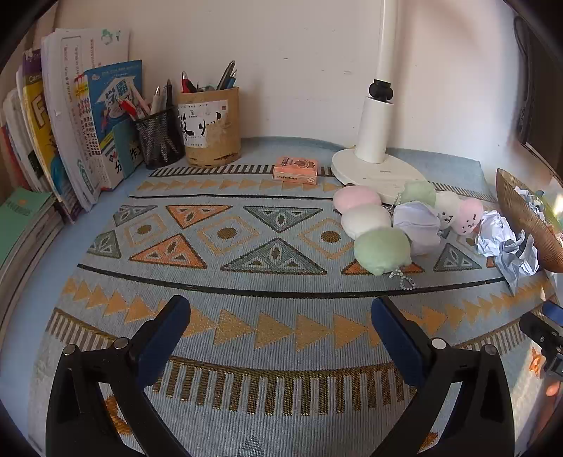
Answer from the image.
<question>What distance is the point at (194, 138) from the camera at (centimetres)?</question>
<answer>It's roughly 28.0 cm from the lens.</answer>
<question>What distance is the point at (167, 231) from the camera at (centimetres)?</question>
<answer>It's roughly 20.8 cm from the lens.</answer>
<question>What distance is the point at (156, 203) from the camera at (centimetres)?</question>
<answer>It's roughly 24.6 cm from the lens.</answer>
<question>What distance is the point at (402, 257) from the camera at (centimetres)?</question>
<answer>It's roughly 15.5 cm from the lens.</answer>
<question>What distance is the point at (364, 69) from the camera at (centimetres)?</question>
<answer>It's roughly 26.5 cm from the lens.</answer>
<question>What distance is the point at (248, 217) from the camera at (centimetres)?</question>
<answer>It's roughly 22.6 cm from the lens.</answer>
